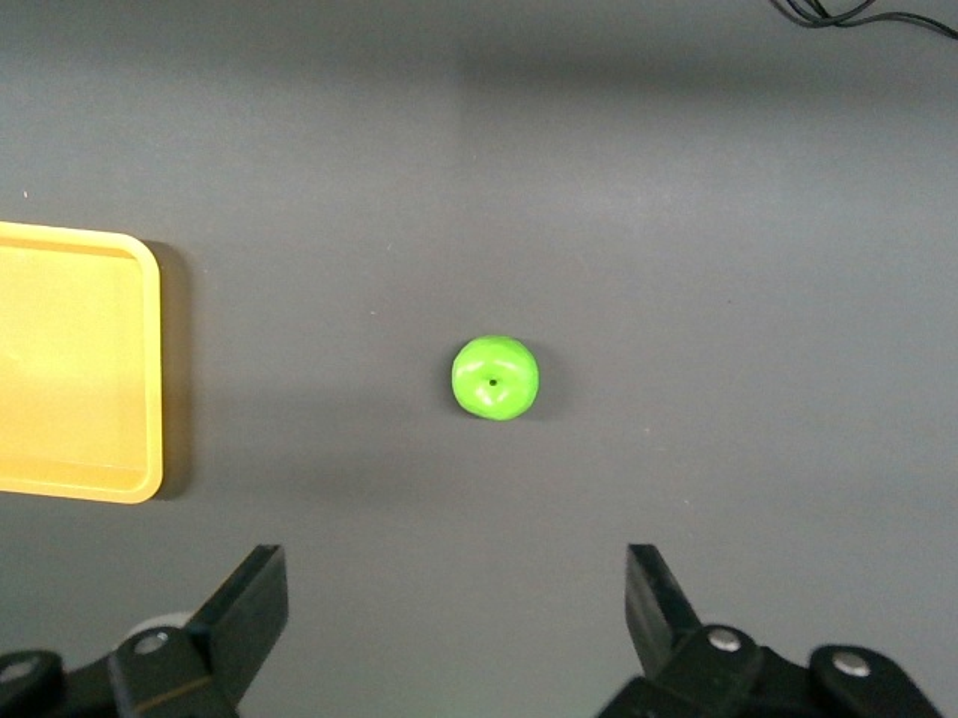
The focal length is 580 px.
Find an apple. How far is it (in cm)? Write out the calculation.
Pixel: (494, 370)
Edges: (452, 377), (538, 377)
Apparent size = 538 − 452 = 86 px
True size ≈ 7.3 cm
Depth = focal length × true size ÷ apparent size = 580 × 7.3 ÷ 86 = 49.2 cm
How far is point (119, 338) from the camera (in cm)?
56.5
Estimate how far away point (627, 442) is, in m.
0.572
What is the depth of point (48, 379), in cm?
57.5
